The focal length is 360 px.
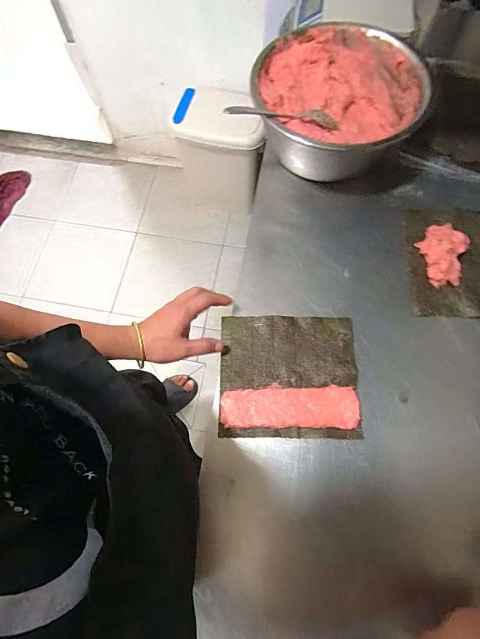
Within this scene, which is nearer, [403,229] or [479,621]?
[479,621]

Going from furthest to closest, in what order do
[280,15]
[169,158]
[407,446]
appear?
[169,158]
[280,15]
[407,446]

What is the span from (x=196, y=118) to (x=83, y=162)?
29.98 inches

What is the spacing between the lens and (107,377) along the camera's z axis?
30.9 centimetres

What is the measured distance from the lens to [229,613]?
1.407ft

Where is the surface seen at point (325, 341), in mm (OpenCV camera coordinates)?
(132, 35, 555)

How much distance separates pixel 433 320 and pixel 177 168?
4.648ft

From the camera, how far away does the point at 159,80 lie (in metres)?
1.380

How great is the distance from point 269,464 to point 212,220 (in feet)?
4.296

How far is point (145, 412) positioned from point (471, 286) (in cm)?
54.7

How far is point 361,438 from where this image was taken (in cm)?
50.2

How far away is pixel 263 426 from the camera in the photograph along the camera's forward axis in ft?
1.644

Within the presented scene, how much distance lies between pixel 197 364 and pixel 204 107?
35.52 inches

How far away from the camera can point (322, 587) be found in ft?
1.479

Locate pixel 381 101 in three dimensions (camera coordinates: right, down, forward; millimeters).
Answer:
(254, -391, 662)

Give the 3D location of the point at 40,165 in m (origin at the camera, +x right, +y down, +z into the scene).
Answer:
(-0.964, -0.739, 1.709)

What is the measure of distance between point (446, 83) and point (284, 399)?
2.195 ft

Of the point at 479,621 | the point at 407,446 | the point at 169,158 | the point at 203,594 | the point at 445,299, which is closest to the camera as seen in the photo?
the point at 479,621

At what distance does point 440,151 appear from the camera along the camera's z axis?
0.652 meters

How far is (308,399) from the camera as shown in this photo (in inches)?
20.16

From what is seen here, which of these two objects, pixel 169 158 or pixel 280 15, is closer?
pixel 280 15

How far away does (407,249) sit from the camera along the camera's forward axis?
0.609m

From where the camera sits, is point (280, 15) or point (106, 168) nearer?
point (280, 15)
